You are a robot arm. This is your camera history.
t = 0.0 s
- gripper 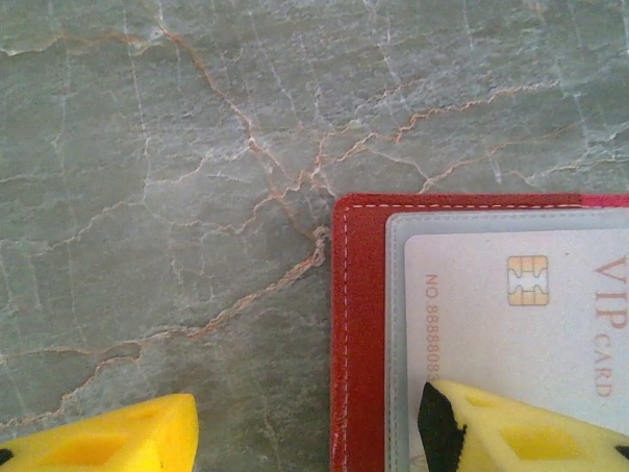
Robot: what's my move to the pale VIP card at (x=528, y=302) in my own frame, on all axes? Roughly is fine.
Reaching the pale VIP card at (x=528, y=302) means the fingers travel 50 millimeters right, 21 millimeters up and 10 millimeters forward.
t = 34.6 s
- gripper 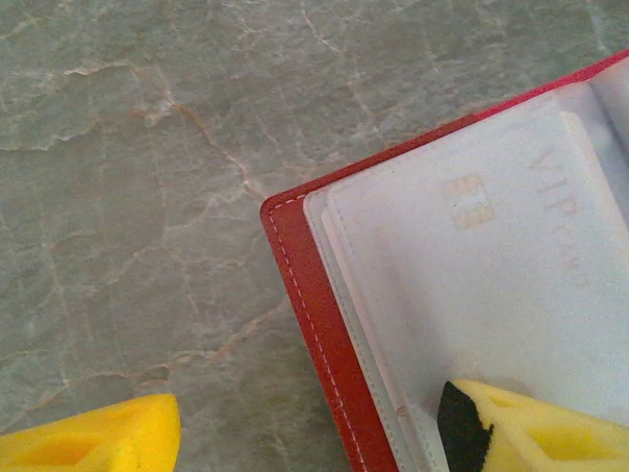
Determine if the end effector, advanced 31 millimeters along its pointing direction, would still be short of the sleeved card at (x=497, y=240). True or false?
false
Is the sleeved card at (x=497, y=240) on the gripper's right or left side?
In this image, the sleeved card at (x=497, y=240) sits on the gripper's right.
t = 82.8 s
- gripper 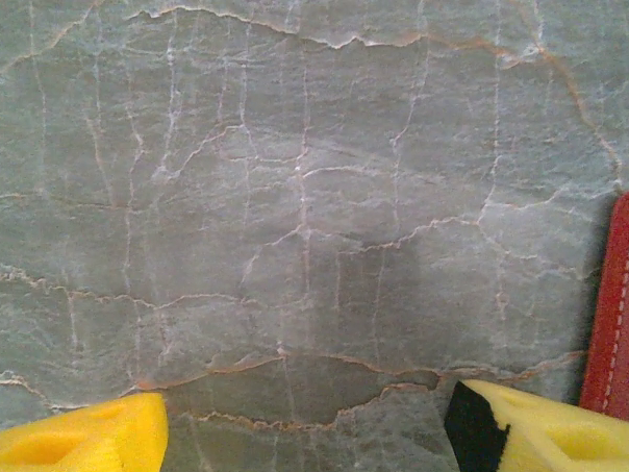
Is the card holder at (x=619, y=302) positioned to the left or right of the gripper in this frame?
The side of the gripper that the card holder at (x=619, y=302) is on is the right.
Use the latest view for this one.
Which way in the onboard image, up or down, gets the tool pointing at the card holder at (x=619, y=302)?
Per the wrist feed, pointing the jaws at the card holder at (x=619, y=302) needs a move up.
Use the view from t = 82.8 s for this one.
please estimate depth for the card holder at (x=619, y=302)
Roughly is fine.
The card holder at (x=619, y=302) has a depth from the camera of 86 millimeters.
